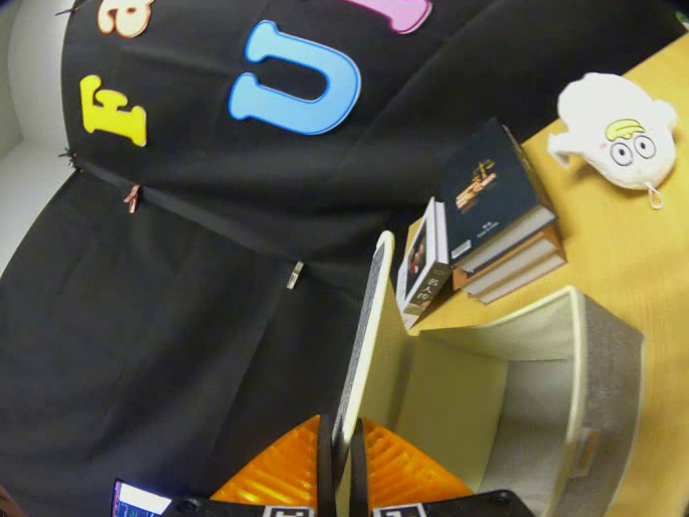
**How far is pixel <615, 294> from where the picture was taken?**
Depth: 286 millimeters.

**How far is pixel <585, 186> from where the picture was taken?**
Depth: 387 millimeters.

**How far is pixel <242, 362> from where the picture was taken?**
Depth: 973 millimeters.

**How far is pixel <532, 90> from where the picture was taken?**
Depth: 519 millimeters.

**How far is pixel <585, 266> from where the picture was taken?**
Depth: 346 millimeters.

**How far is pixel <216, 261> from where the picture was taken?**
Depth: 1095 millimeters.

